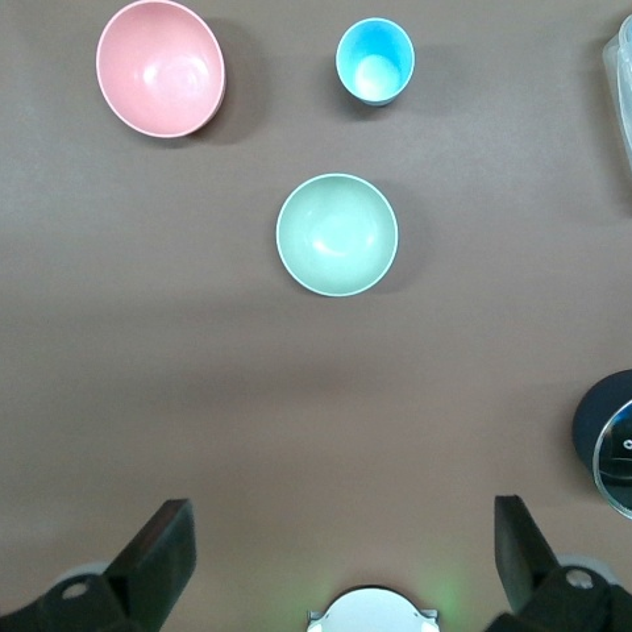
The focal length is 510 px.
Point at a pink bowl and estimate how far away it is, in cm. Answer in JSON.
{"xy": [158, 55], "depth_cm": 56.8}
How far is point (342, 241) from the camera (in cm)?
60.4
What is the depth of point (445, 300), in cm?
63.0
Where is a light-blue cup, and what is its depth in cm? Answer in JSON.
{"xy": [374, 53], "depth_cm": 56.5}
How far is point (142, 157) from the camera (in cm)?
60.3
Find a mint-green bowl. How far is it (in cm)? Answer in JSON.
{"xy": [337, 223], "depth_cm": 60.0}
